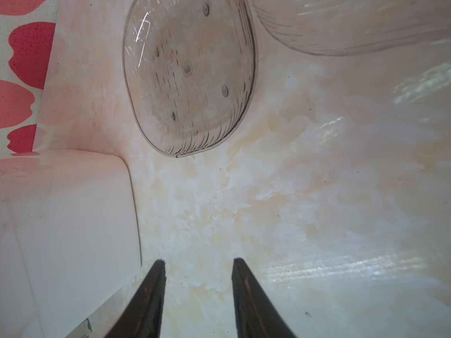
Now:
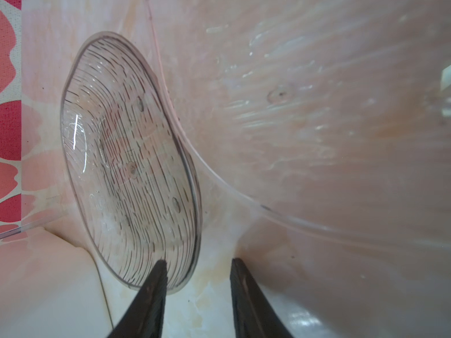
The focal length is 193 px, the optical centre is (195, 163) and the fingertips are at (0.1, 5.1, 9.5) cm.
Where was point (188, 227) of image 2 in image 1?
[232, 109]
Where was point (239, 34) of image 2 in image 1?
out of view
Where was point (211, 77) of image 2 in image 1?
out of view
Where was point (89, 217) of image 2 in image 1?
[138, 114]
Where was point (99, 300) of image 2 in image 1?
[129, 195]
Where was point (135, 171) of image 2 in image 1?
[190, 70]
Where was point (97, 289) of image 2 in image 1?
[126, 186]
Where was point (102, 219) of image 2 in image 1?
[149, 118]
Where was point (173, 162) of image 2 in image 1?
[228, 56]
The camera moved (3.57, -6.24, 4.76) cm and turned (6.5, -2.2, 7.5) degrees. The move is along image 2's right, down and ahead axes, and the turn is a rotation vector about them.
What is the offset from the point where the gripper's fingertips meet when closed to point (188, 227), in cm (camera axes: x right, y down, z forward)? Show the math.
Match in image 1: (232, 109)
Lens distortion: small, but non-square pixels can throw off triangulation
Estimated depth ~ 11.4 cm
Right of the camera ~ -0.4 cm
Down from the camera ~ 3.6 cm
From the fingertips = (right, down, depth) - fingertips = (-0.4, 3.6, 11.4) - (0.1, 5.1, 9.5) = (-0.5, -1.5, 1.9) cm
Between the fingers? no
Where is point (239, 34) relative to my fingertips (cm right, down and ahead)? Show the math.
Match in image 1: out of view, so can't triangulate
Estimated depth ~ 7.6 cm
Right of the camera ~ 1.7 cm
Down from the camera ~ -4.7 cm
From the fingertips = (right, down, depth) - fingertips = (1.7, -4.7, 7.6) - (0.1, 5.1, 9.5) = (1.6, -9.8, -1.9) cm
Between the fingers? no
